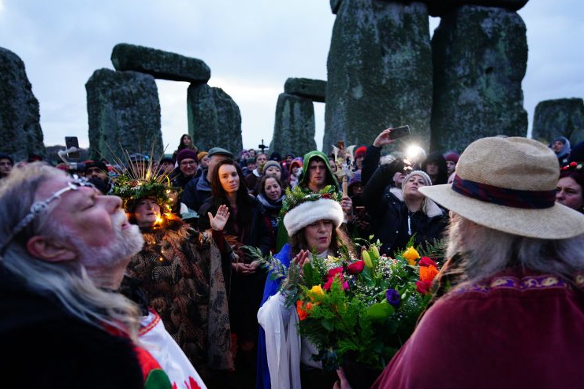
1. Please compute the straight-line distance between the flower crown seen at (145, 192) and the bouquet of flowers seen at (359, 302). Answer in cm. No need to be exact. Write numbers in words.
one hundred forty-two centimetres
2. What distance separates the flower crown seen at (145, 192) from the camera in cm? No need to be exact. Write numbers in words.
two hundred twenty-two centimetres
